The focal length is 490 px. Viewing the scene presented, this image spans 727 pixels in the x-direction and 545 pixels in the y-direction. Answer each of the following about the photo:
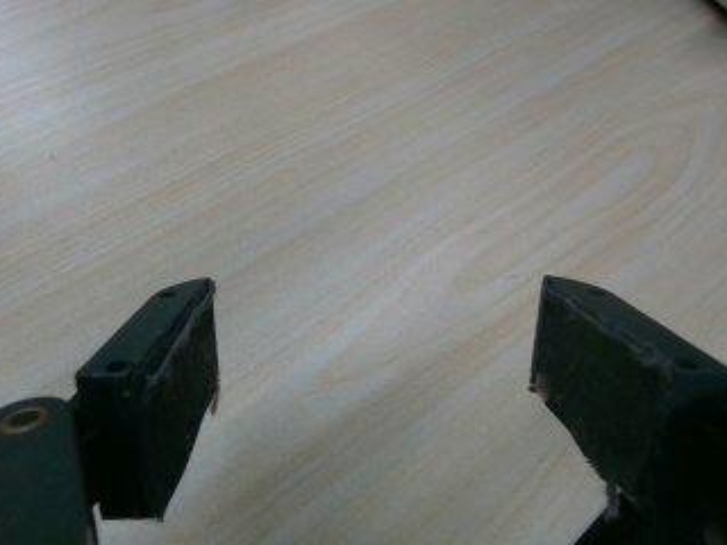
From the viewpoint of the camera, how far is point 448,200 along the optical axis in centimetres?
16.9

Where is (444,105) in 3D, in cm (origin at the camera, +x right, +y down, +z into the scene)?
(3.1, -6.5, 19.4)

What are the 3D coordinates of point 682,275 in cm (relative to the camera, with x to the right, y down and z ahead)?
(10.3, 0.1, 16.3)

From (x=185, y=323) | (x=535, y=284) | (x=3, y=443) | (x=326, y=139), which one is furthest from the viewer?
(x=326, y=139)

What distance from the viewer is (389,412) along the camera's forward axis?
13.0cm

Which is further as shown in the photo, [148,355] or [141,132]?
[141,132]

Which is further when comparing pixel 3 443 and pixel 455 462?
pixel 455 462

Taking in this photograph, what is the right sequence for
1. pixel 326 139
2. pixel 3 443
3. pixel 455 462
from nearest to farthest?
1. pixel 3 443
2. pixel 455 462
3. pixel 326 139

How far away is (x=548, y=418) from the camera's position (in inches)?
5.27

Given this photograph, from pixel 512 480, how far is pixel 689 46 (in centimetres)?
21.9

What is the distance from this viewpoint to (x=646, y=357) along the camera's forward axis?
0.070 m

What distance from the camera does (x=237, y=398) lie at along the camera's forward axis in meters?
0.127

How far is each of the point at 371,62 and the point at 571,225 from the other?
4.07 inches

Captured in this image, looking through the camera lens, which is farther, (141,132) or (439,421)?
(141,132)

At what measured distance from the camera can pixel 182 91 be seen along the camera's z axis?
0.184 meters

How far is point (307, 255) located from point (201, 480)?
69 mm

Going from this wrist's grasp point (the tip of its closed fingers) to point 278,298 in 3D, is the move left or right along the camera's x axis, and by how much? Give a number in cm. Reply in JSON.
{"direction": "left", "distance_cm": 2.9}

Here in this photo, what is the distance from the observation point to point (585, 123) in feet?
0.643

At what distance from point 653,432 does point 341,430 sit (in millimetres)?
75

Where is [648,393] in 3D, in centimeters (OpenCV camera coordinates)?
(3.9, 1.7, 6.9)

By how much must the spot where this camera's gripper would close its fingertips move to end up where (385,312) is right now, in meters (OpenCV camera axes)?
(0.002, 0.004, 0.031)

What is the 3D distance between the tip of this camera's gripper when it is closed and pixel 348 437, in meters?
0.037

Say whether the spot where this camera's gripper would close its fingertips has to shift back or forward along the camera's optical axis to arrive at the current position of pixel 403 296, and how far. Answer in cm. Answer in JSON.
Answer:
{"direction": "forward", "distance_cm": 3.4}

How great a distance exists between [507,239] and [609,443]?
0.093 metres

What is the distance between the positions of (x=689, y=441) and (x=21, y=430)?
0.087m

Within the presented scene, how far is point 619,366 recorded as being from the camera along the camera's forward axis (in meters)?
0.075

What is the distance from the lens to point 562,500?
0.124m
